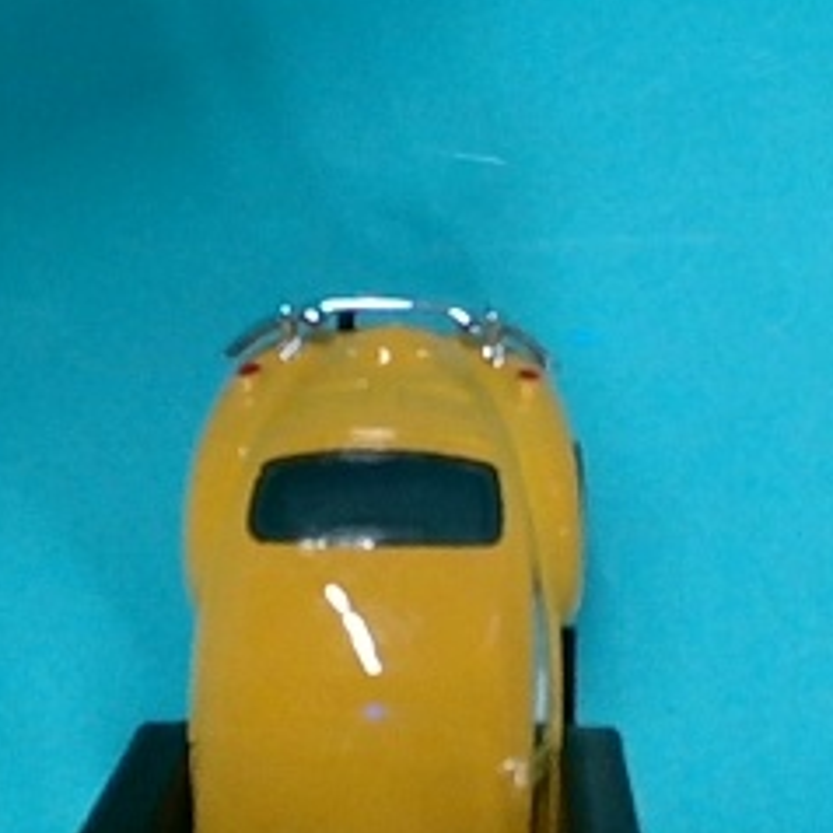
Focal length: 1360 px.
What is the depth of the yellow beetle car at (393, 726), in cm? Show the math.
Actual size: about 4.0 cm
Edges: (192, 718), (563, 733)
Apparent size = sqrt((563 - 192)^2 + (733 - 718)^2) = 371 px
Distance from the camera = focal length * actual size / apparent size = 1360 * 4.0 / 371 = 14.7 cm
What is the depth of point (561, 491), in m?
0.162
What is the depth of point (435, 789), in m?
0.139
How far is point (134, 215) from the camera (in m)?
0.204
